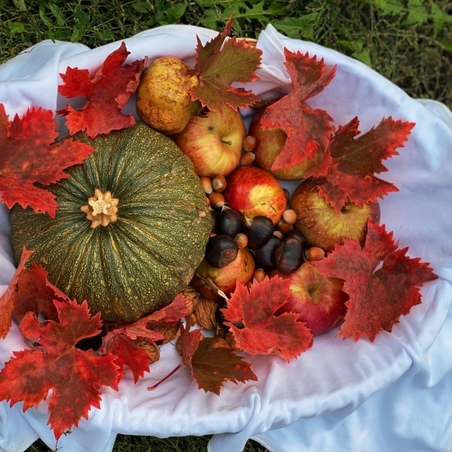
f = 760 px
A ruler laid along the small apple @ <328, 218> would read about 3.2 inches.
For the shiny brown chestnut @ <289, 255>, the width is 1.1 inches.
The width of the pumpkin stem core is 1.3 inches.
The real-world width of the chestnut @ <221, 250> is close to 1.1 inches.
